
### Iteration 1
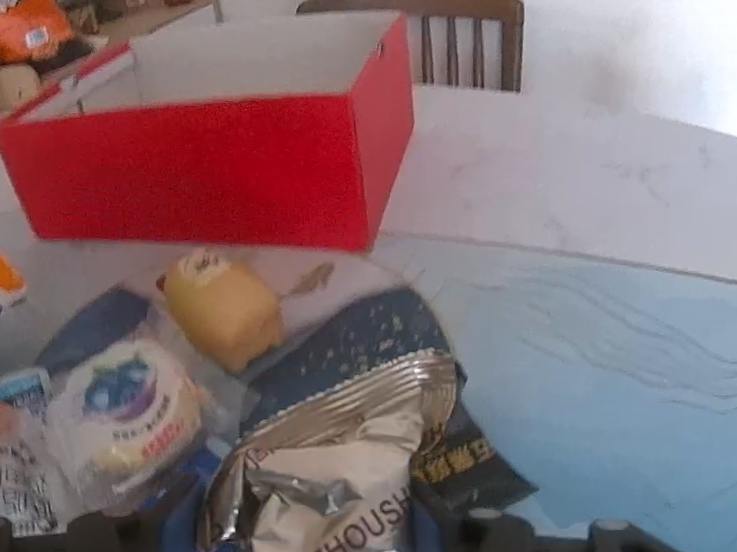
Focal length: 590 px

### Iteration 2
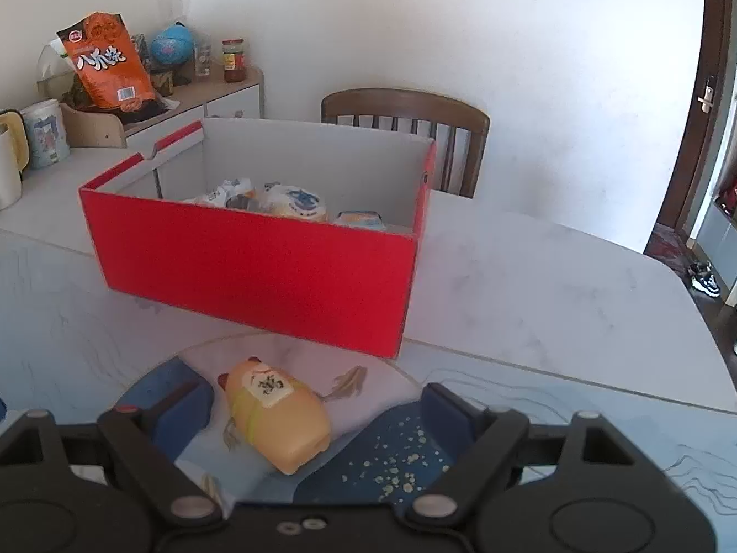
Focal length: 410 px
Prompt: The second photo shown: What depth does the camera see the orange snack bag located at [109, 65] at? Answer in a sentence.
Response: The distance from the camera to the orange snack bag located at [109, 65] is 0.652 m.

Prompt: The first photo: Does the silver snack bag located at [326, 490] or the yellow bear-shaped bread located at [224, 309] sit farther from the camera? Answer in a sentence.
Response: When the silver snack bag located at [326, 490] and the yellow bear-shaped bread located at [224, 309] are compared by camera distance, the farther is the yellow bear-shaped bread.

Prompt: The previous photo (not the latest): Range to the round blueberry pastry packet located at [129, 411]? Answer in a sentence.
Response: From the lens, the round blueberry pastry packet located at [129, 411] is about 0.239 m away.

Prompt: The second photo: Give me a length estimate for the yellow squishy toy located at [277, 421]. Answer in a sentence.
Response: Measured end to end, the yellow squishy toy located at [277, 421] is approximately 0.074 m.

